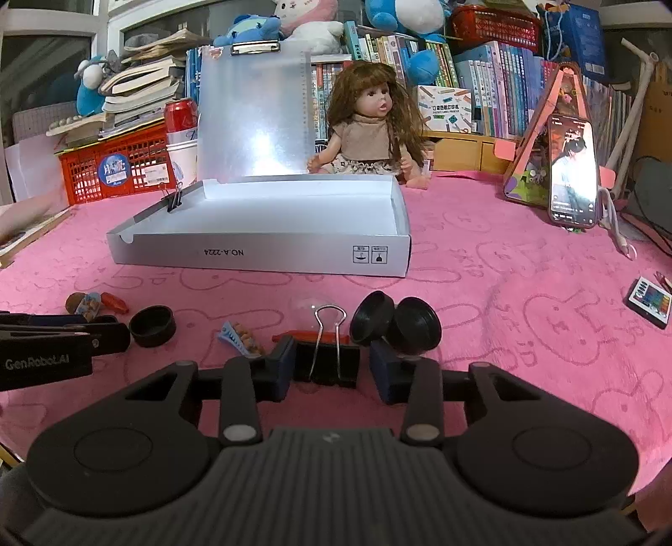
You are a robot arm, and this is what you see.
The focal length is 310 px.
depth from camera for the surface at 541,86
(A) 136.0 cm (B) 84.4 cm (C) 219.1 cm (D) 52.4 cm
D

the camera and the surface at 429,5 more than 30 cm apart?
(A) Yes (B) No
A

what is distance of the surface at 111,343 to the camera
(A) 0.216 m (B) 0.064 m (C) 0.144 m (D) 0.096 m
C

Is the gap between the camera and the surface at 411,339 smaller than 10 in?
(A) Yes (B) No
A

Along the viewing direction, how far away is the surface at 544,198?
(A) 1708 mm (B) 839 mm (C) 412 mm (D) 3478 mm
C

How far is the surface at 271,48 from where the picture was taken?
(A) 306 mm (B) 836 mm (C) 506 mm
C

